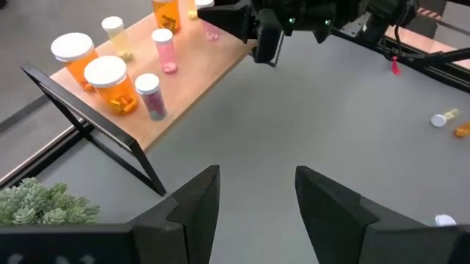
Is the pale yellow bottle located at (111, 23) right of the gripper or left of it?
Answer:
Left
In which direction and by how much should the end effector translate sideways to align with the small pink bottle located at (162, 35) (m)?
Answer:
Left by 0.110 metres
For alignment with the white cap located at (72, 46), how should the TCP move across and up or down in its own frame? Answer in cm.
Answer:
Left by 21.1 centimetres, up by 5.8 centimetres
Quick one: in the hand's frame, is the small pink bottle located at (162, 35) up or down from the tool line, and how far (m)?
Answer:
Up by 0.071 metres
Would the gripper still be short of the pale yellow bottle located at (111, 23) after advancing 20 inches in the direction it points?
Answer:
No
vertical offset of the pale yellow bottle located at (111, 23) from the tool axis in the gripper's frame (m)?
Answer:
Up by 0.088 metres
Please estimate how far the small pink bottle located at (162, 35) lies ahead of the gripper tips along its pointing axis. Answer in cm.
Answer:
24.2 centimetres
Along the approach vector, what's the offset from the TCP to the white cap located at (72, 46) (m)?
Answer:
0.208 metres
